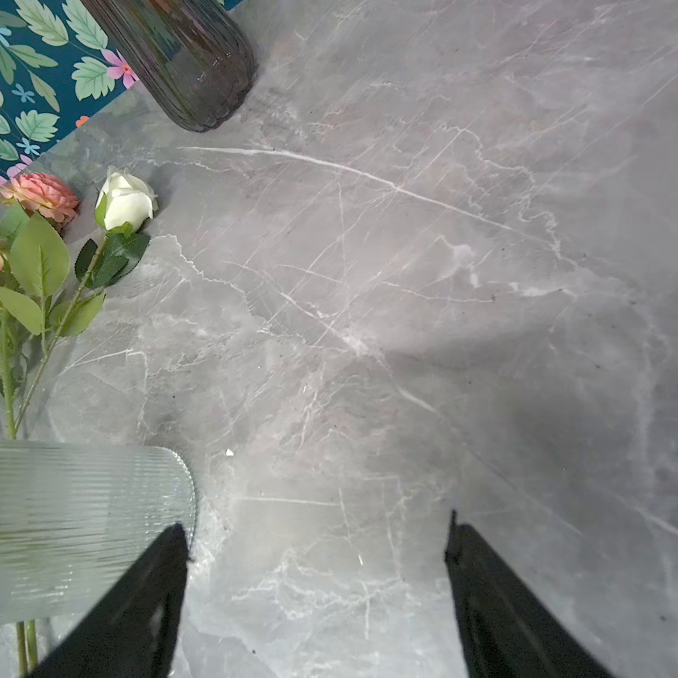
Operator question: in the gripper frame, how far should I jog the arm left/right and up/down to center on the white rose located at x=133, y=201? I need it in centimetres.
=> left: 16.2 cm, up: 2.8 cm
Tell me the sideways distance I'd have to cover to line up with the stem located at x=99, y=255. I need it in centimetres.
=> left: 20.2 cm
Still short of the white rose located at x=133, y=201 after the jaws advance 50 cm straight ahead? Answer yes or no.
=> no
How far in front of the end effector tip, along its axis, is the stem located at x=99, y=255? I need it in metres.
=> about 0.294 m
